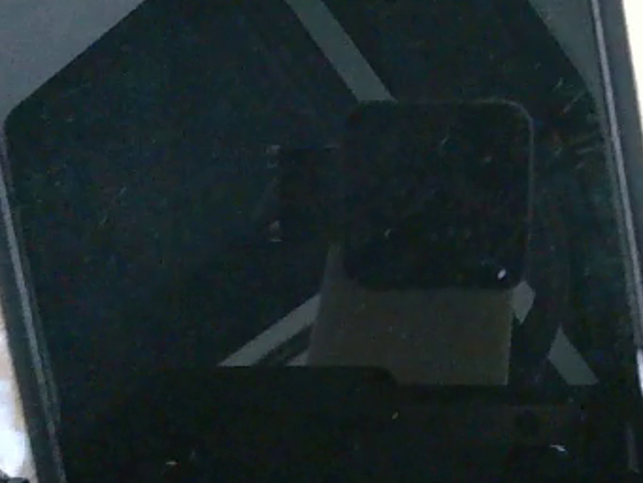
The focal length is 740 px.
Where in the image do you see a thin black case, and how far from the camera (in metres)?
(615, 82), 0.083 metres

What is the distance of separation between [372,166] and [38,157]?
4.0 centimetres

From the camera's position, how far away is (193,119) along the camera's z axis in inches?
3.50

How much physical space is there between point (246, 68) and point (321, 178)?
0.051ft

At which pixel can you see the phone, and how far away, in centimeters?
(325,327), 8.9 centimeters

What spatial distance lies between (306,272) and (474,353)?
2.2 centimetres

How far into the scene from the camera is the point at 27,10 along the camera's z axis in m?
0.089

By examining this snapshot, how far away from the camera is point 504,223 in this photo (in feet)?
0.281

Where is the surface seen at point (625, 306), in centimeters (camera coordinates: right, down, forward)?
(3.6, 0.8, 8.5)

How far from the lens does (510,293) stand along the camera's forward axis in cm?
8.6

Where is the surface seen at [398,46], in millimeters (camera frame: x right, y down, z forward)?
(9, -23, 86)

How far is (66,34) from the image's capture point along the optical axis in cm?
8.9

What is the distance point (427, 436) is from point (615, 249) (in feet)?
0.103

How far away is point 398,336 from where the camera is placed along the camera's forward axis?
8.8 cm

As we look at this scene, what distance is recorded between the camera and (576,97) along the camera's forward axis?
84mm

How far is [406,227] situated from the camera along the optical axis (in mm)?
87
